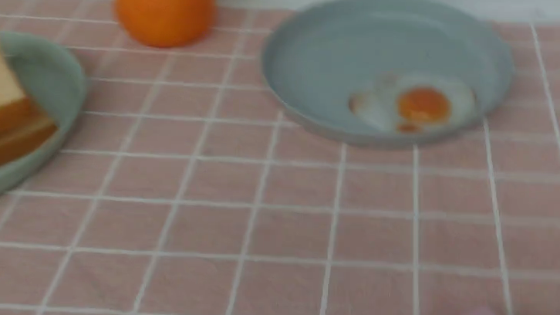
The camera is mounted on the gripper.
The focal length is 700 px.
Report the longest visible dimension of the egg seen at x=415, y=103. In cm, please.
My estimate is 8.9 cm.
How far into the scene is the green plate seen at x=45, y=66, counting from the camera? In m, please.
About 0.528 m from the camera.
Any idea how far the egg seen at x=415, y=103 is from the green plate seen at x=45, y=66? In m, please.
Best guess: 0.279 m.
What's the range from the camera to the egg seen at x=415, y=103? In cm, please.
Roughly 48.6 cm from the viewpoint.
